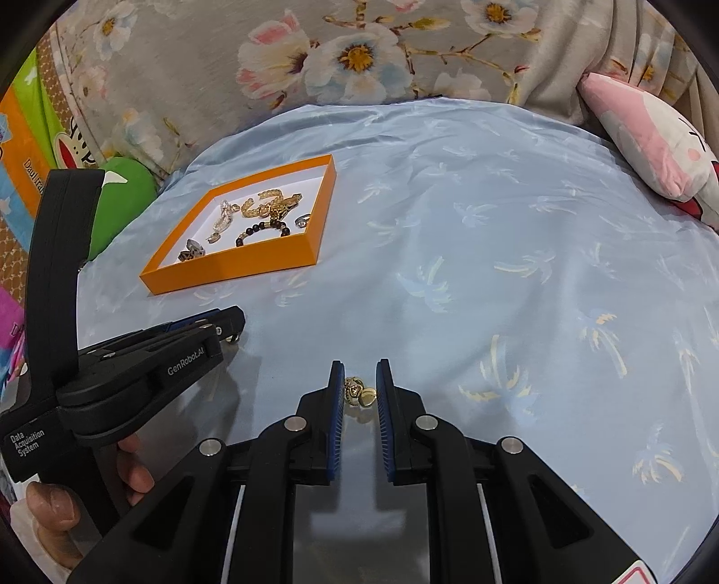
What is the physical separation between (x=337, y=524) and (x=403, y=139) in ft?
1.571

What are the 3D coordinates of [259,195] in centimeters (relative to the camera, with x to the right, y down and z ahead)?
(-14.4, -15.0, 35.3)

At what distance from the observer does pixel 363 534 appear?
0.091m

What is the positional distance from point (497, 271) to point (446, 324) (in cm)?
6.3

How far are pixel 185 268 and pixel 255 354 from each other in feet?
0.428

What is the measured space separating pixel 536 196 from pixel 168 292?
1.382 feet

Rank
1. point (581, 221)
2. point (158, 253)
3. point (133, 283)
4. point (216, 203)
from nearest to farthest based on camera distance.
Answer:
point (581, 221), point (158, 253), point (133, 283), point (216, 203)

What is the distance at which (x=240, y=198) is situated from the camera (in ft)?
1.255

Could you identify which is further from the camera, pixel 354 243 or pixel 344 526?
pixel 354 243

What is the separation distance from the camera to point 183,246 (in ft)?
1.017

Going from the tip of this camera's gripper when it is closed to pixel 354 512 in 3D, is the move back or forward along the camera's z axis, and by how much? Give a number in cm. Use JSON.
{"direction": "back", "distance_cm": 3.0}

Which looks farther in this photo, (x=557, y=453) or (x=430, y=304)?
(x=430, y=304)

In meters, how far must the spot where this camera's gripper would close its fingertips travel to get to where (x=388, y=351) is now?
0.032

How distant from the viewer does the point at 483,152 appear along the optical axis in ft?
1.136

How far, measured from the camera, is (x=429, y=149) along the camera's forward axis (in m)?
0.349

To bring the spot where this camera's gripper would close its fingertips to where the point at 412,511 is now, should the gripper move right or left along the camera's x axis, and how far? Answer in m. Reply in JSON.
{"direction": "right", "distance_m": 0.021}

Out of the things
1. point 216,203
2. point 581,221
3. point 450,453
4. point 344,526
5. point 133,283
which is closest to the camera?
point 450,453

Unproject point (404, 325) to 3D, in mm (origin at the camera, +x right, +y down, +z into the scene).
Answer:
(26, 14, 167)

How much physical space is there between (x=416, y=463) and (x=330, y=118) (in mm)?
543

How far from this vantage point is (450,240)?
0.708 feet

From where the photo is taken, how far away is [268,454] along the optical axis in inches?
2.50

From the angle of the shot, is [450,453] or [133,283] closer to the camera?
[450,453]

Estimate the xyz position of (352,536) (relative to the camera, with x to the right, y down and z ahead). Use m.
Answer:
(-0.004, 0.104, 0.091)

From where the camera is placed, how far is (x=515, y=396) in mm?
119

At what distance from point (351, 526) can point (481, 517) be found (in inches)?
3.18

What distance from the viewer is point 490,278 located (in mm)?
179

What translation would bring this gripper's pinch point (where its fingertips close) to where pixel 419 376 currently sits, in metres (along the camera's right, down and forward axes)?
(0.030, 0.003, 0.014)
